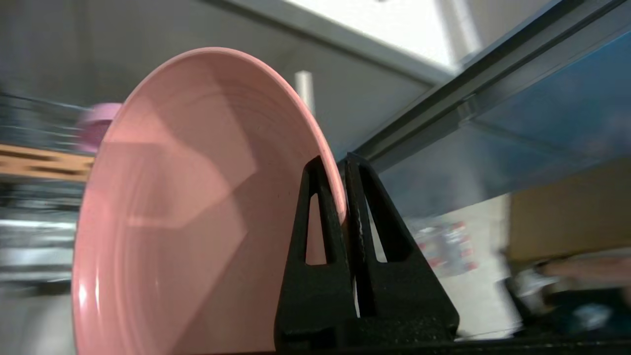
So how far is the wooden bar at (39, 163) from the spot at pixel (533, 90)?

approx 81.9 cm

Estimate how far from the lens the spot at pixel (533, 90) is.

It's 55.4 cm away.

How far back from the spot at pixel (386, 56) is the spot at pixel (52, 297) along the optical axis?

About 16.9 cm further away.

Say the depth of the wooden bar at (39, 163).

Roughly 48.4 cm from the viewpoint.

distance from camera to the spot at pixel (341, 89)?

Estimated at 65.8 cm.

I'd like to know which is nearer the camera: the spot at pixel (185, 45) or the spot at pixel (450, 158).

The spot at pixel (185, 45), by the look of it.

